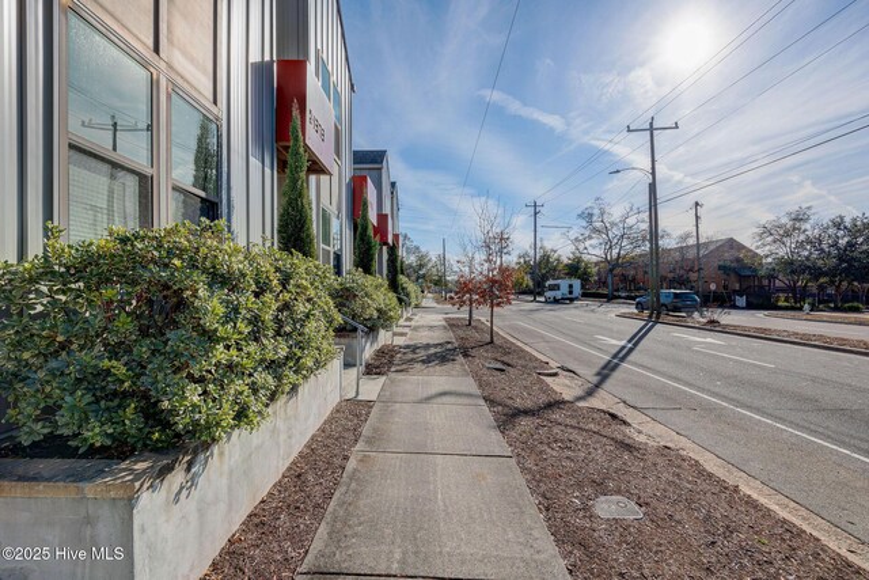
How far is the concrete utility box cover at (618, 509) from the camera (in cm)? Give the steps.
Edges: (592, 508), (641, 510)
True size ≈ 38.5 cm
Apparent size = √((641 − 592)² + (510 − 508)²) = 49 px
Focal length ≈ 380 px
Distance from the camera = focal length × true size / apparent size = 380 × 38.5 / 49 = 298.6 cm
